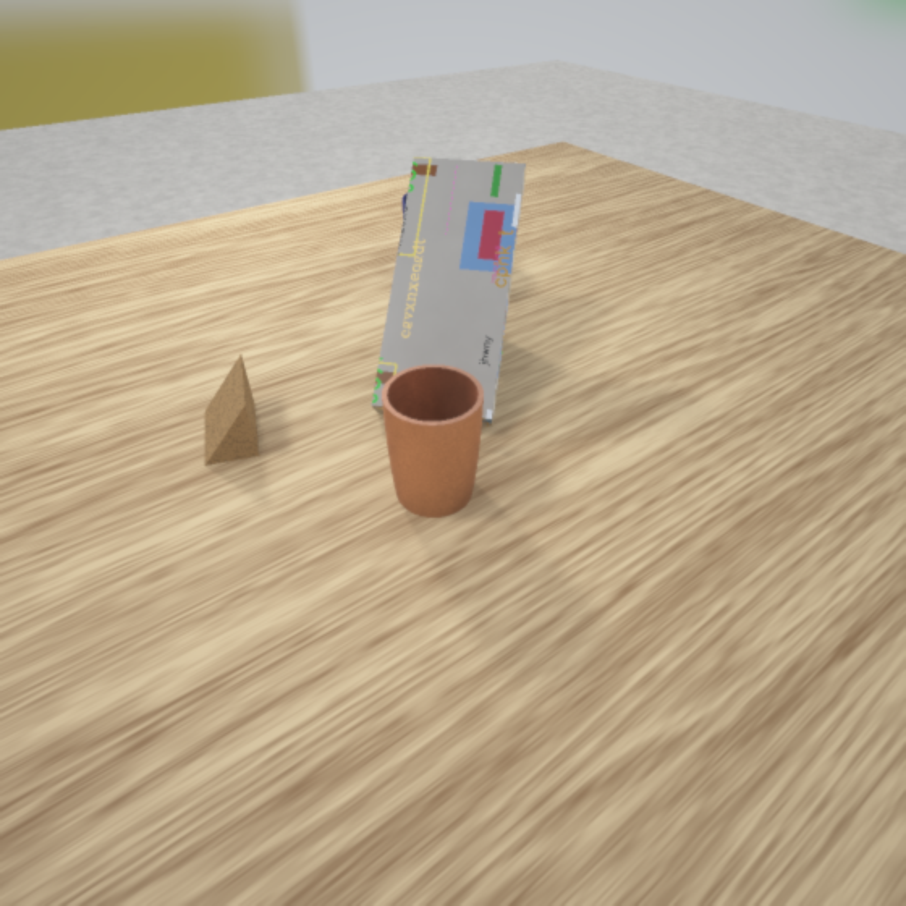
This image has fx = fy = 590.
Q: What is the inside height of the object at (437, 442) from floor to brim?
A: Roughly 8.8 cm
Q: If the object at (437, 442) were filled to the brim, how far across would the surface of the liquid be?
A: Roughly 6.1 cm
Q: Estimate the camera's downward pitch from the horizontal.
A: Roughly 42 deg
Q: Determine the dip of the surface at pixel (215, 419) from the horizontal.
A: Roughly 51 deg
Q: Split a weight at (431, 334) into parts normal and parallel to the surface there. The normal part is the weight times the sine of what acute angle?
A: Roughly 53 deg
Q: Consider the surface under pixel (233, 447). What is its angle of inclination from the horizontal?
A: Roughly 90 deg
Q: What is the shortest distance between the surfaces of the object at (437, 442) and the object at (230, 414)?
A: Roughly 11.4 cm
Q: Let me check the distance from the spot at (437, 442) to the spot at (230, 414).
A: Roughly 18.7 cm
